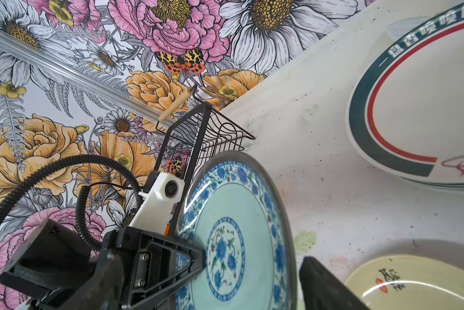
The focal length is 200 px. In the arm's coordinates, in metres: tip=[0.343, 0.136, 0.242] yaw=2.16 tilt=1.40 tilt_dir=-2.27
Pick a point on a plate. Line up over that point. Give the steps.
Plate: pixel (413, 288)
Going straight down, the gripper lands at: (267, 281)
Gap right in the image ≈ 0.009 m
Gap up in the image ≈ 0.016 m, ignoring height (the point only appears below the landing spot because of the viewpoint)
Image right, in the arm's axes = (cos(yaw), sin(yaw)) = (cos(2.16), sin(2.16)) = (-0.556, 0.831)
Image up, in the arm's axes = (-sin(yaw), cos(yaw)) = (-0.831, -0.556)
Move = gap right × image right + gap up × image up = 0.009 × (-0.556, 0.831) + 0.016 × (-0.831, -0.556) = (-0.018, -0.001) m
New position = tip + move = (0.343, 0.136) + (-0.018, -0.001) = (0.325, 0.135) m
Distance to move = √((-0.018)² + (-0.001)²) = 0.018 m
Already lined up (within 0.02 m)? 0.018 < 0.02, so yes
